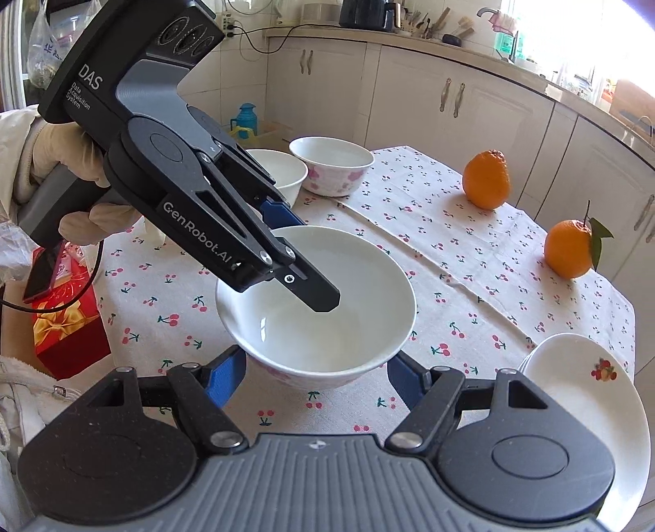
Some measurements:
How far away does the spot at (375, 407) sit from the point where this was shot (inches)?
7.5 in
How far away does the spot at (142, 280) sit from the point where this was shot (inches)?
9.7 in
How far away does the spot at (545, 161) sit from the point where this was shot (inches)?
29.5 in
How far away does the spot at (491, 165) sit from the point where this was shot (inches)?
14.7 in
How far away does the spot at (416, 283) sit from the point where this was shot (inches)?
11.2 in
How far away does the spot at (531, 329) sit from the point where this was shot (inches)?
10.1 in
